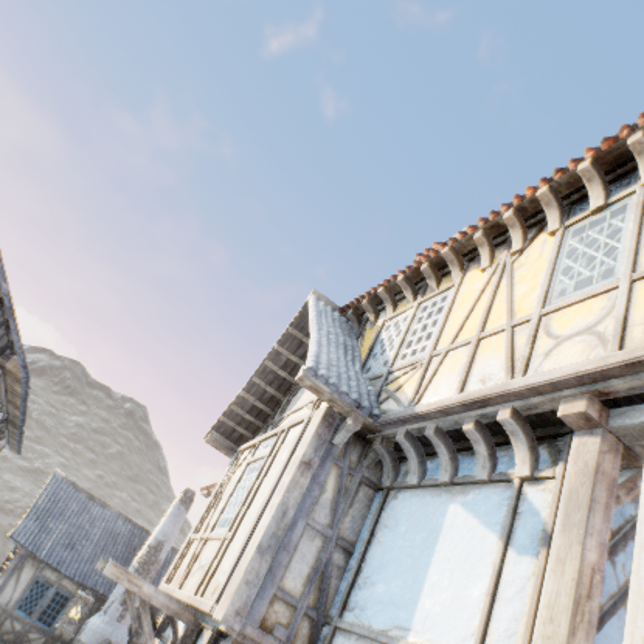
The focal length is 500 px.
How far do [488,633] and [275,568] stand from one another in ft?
8.06

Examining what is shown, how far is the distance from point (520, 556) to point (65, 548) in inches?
752

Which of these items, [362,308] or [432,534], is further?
[362,308]

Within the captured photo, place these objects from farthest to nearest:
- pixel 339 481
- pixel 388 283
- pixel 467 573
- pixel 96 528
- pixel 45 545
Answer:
pixel 96 528
pixel 45 545
pixel 388 283
pixel 339 481
pixel 467 573

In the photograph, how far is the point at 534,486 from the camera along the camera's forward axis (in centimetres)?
489

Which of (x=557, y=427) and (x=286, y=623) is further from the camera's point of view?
(x=286, y=623)

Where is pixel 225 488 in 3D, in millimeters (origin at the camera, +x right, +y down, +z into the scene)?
(-1803, 3105, 8859)

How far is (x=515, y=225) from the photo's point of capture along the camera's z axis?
697 cm

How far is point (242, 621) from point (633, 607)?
3820 mm

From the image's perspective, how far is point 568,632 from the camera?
354cm

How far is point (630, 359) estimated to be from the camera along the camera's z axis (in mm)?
4211

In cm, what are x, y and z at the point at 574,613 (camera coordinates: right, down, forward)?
(176, 207, 363)

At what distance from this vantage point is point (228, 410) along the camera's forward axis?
10.3 m

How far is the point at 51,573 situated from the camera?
1720 cm

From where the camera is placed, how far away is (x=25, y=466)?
216ft

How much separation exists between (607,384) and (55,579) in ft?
66.2

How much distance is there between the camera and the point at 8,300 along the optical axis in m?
8.87

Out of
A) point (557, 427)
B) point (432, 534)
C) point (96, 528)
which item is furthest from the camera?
point (96, 528)

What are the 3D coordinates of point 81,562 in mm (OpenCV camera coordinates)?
(-9496, 9542, 17915)

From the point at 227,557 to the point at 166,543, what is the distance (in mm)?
14583

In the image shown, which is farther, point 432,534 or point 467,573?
point 432,534

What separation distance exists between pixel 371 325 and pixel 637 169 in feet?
14.7

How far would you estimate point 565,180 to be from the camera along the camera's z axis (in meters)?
6.52
